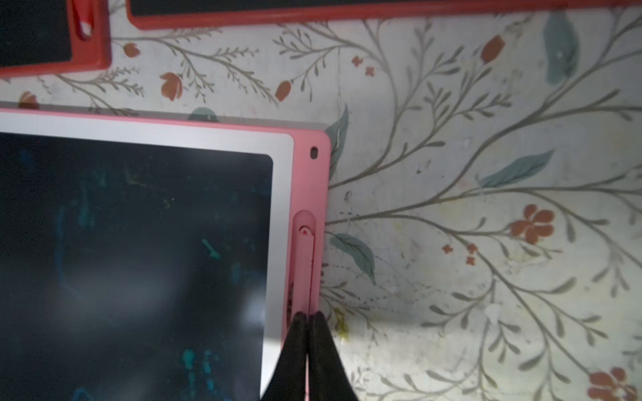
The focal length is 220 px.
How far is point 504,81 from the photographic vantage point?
0.088 metres

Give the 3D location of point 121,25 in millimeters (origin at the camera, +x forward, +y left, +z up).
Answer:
(101, 85, 72)

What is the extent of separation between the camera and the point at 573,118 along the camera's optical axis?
0.283 ft

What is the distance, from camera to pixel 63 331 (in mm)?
116

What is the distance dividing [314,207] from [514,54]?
9.5 centimetres

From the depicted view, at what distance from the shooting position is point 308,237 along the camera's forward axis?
98 mm

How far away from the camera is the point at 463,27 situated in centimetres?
8.7

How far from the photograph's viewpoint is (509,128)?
89 millimetres

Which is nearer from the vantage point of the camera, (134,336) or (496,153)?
(496,153)

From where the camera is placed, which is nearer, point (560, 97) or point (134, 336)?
point (560, 97)

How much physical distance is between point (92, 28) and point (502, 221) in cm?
19.4

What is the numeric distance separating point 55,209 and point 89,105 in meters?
0.050

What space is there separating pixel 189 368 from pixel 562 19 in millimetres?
210

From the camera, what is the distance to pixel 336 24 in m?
0.092

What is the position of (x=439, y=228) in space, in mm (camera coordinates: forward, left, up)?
(96, -55, -13)

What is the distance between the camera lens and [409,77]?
0.298 ft

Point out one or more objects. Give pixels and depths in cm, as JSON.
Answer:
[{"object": "pink stylus", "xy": [304, 263], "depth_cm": 9.9}]
